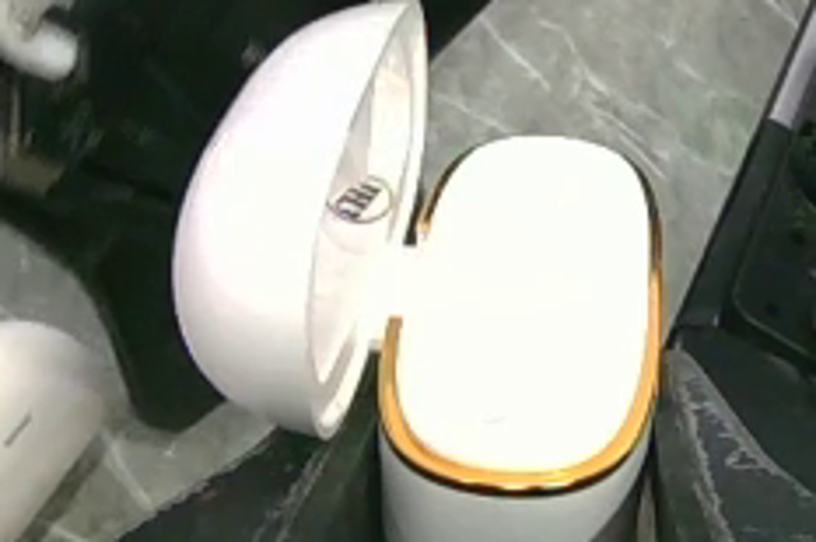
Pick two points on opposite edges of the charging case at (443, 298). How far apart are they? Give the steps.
Real size: about 4.9 cm
Endpoints: (256, 75), (632, 523)
Apparent size = sqrt((632 - 256)^2 + (523 - 75)^2) = 585 px
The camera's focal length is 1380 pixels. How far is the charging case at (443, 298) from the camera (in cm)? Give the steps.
Distance from the camera = focal length * real size / apparent size = 1380 * 4.9 / 585 = 11.6 cm
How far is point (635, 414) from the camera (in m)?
0.110
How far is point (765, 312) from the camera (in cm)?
46.3
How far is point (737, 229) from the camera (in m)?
0.493
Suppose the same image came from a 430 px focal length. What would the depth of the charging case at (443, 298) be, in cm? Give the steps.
Distance from the camera = focal length * real size / apparent size = 430 * 4.9 / 585 = 3.6 cm
